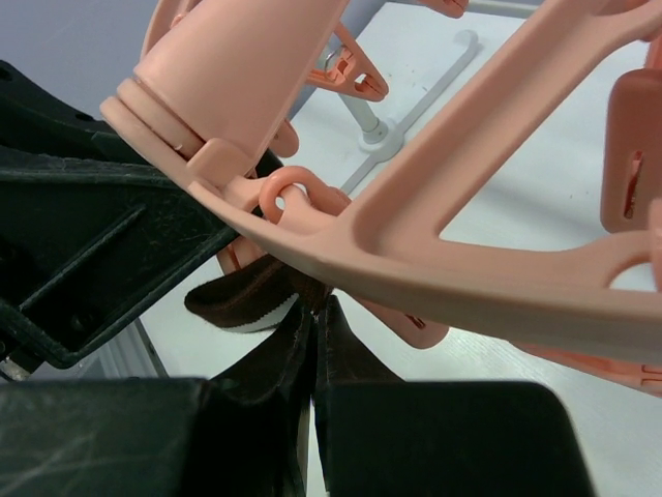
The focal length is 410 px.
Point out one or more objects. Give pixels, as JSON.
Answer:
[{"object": "cuff", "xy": [243, 300]}]

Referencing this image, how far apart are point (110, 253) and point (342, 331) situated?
0.264 ft

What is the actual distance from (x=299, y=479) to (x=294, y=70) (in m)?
0.092

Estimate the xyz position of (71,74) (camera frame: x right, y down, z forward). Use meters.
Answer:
(-0.335, -0.227, 0.517)

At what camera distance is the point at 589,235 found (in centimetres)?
38.1

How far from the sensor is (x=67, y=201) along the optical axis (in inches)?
4.93

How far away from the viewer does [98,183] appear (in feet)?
0.408

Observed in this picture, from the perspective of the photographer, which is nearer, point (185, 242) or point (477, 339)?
point (185, 242)

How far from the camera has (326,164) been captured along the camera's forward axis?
23.56 inches

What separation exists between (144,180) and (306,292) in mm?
60

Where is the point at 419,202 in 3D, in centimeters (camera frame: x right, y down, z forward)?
(1.9, -1.1, 8.9)

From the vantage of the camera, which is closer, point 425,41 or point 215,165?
point 215,165

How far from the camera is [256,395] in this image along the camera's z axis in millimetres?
67

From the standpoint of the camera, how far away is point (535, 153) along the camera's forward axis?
1.457 ft

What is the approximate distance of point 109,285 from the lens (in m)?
0.133

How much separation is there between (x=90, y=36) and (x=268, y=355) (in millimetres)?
587

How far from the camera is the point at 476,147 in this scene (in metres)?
0.087

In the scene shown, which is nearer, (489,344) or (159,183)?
(159,183)
